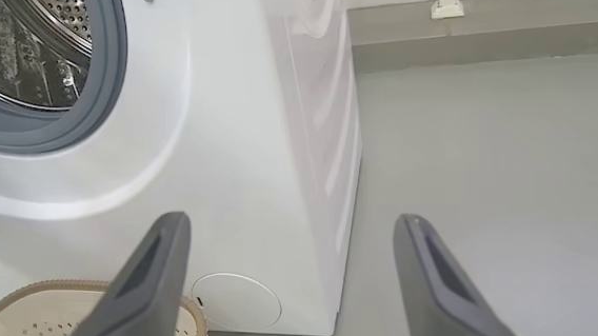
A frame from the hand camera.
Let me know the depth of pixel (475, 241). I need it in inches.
29.9 in
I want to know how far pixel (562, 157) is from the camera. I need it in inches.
34.8 in
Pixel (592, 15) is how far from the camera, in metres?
1.162 m
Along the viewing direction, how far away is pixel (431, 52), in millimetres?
1232 mm
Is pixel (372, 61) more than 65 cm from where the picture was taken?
Yes
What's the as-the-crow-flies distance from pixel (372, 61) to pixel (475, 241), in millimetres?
635 mm
